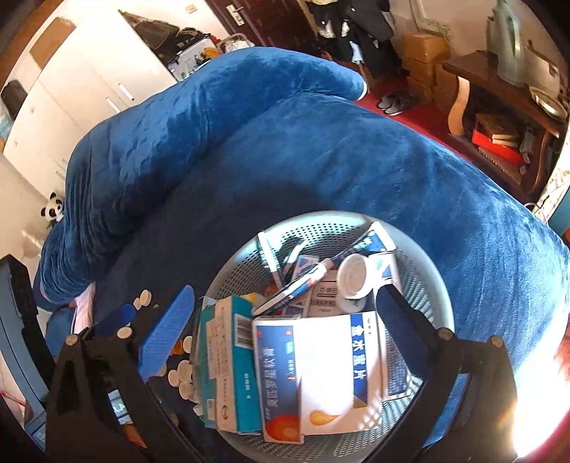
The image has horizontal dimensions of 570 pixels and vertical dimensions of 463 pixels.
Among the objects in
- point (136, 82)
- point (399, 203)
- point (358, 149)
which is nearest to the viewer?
point (399, 203)

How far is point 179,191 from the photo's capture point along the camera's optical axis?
24.29 inches

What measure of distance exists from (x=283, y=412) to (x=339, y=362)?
0.223 feet

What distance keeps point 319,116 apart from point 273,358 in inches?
19.01

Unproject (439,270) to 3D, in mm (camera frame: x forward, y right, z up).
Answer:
(192, 173, -47)

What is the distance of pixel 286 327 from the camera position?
0.16 meters

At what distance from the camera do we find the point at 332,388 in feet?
0.44

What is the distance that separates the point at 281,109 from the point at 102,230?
27.61 inches

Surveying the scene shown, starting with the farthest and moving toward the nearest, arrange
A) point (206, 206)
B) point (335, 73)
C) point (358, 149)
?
1. point (335, 73)
2. point (206, 206)
3. point (358, 149)

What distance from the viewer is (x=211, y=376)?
6.07 inches

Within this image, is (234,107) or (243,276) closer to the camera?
(243,276)

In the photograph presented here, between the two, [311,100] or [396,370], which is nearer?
[396,370]

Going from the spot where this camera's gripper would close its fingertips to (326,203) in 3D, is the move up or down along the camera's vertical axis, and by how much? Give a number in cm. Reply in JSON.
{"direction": "up", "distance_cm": 7.3}

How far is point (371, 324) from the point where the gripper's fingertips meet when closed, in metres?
0.09

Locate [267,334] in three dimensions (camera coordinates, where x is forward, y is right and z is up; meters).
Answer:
(0.160, -0.012, -0.085)

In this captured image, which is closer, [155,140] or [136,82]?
[155,140]

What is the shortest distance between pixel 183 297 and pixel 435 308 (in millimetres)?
169

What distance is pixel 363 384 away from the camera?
0.13 meters

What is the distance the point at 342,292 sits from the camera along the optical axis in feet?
0.63

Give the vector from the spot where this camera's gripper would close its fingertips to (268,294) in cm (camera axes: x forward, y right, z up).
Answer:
(12.2, -1.6, -4.3)

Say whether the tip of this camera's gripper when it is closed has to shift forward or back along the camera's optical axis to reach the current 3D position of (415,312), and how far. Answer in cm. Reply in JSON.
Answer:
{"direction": "back", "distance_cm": 5.3}

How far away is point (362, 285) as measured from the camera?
178mm

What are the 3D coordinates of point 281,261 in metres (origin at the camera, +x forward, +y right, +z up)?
(0.252, 0.000, -0.039)

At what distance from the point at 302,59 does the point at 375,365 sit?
698mm

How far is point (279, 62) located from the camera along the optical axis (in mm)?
485

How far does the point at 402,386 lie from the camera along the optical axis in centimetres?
11.6

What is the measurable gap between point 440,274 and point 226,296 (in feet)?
0.84
